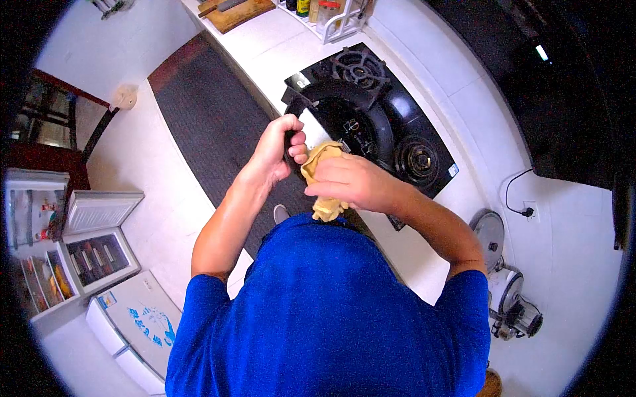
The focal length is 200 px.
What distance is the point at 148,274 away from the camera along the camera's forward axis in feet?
4.59

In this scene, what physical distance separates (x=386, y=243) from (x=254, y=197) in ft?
1.99

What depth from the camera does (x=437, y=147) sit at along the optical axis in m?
0.74

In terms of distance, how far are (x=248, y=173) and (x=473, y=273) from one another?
1.375ft

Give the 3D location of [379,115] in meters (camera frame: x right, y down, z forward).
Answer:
(0.238, -0.315, 0.698)

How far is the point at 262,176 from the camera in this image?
1.000ft

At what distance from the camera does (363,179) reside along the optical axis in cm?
27.6

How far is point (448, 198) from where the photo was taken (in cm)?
76.1

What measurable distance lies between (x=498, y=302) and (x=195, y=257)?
51.62 inches

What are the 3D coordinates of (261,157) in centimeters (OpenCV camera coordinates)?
(-8.2, -6.1, 29.1)

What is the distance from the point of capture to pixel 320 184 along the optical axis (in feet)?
0.95

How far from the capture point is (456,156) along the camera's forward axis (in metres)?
0.77

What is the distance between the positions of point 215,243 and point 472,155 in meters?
0.99

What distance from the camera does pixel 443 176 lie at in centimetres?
75.5

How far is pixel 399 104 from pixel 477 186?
0.56m

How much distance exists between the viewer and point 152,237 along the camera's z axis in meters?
1.48

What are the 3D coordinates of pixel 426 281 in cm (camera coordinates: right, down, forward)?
(48.4, 37.1, 75.5)
